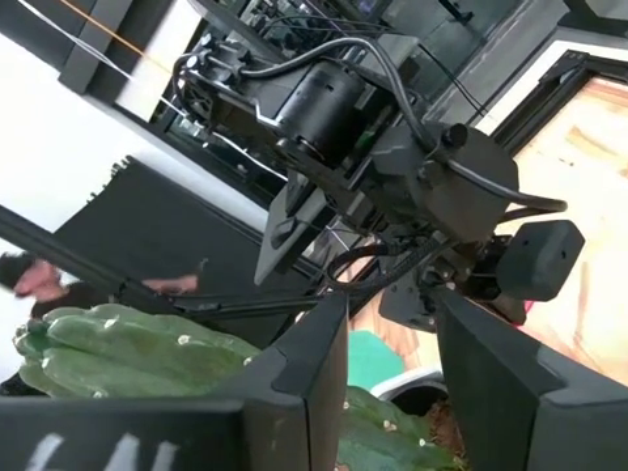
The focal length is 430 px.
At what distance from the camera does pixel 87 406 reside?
37mm

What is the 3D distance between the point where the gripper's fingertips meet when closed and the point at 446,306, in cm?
1.6

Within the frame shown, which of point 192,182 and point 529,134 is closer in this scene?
point 529,134

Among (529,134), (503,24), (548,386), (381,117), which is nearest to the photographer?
(548,386)

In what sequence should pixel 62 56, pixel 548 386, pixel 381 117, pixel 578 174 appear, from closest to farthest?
pixel 548 386
pixel 381 117
pixel 578 174
pixel 62 56

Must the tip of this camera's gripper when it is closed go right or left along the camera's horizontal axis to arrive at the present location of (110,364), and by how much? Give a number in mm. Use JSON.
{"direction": "left", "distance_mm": 113}

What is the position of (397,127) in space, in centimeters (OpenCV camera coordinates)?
(5.7, -7.3, 28.3)

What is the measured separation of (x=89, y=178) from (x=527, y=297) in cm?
383.6

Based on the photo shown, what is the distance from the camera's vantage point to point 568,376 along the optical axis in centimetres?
6.0

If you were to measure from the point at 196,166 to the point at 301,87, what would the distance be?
142.79 inches

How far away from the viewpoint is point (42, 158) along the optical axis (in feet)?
11.412

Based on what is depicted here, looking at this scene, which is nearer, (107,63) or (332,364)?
(332,364)

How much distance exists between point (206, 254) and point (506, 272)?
11.103 feet

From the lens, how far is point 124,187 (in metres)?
3.559

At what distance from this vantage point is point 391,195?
0.947 feet

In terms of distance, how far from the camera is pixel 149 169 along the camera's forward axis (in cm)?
365.4

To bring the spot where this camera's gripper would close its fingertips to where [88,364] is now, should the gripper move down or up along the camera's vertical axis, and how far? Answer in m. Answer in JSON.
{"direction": "down", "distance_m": 0.039}

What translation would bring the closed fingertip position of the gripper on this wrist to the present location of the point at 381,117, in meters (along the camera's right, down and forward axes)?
(0.026, -0.102, 0.188)

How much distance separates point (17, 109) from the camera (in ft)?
11.326

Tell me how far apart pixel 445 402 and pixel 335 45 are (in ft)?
0.890

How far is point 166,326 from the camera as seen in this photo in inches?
8.58

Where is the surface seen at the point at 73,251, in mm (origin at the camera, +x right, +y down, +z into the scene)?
(-389, 27, 731)

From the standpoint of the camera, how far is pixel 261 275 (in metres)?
1.269

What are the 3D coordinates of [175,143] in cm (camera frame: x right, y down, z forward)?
(-115.4, -78.2, 372.2)

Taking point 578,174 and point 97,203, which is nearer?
point 578,174

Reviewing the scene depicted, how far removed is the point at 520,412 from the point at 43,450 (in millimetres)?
59

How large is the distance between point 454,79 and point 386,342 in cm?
328.1
